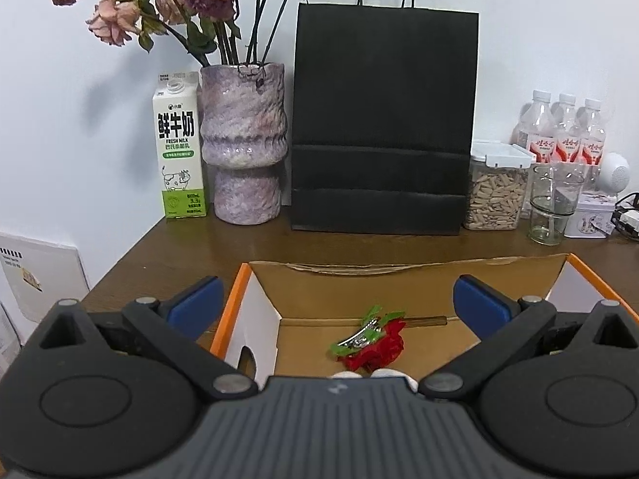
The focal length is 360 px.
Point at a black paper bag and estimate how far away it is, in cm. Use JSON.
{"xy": [383, 117], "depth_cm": 48.3}
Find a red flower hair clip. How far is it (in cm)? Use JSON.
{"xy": [376, 344], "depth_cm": 26.0}
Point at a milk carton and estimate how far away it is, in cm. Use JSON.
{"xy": [179, 153], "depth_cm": 52.1}
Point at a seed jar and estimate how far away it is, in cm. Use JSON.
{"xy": [496, 192], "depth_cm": 51.2}
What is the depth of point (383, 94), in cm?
47.4
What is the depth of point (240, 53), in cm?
47.9
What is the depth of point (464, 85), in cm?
45.6
